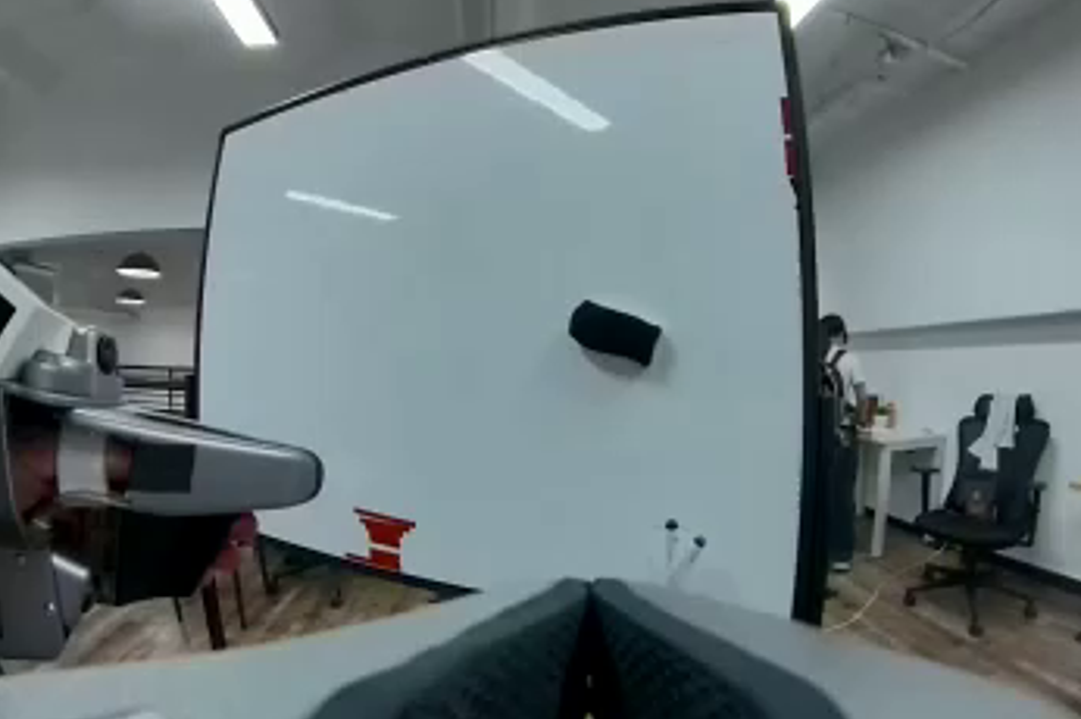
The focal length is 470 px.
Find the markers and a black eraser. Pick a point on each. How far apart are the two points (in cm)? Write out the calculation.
Markers: at (695, 548), depth: about 59.8 cm
Black eraser: at (620, 336), depth: about 60.4 cm
Difference across the image: about 30.3 cm
Depth difference = 60.4 - 59.8 = 0.6 cm
Total distance = sqrt(difference across the image^2 + depth difference^2) = sqrt(30.3^2 + 0.6^2) = 30.3 cm
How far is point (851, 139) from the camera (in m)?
3.75
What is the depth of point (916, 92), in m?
2.99
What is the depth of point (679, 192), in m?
0.63
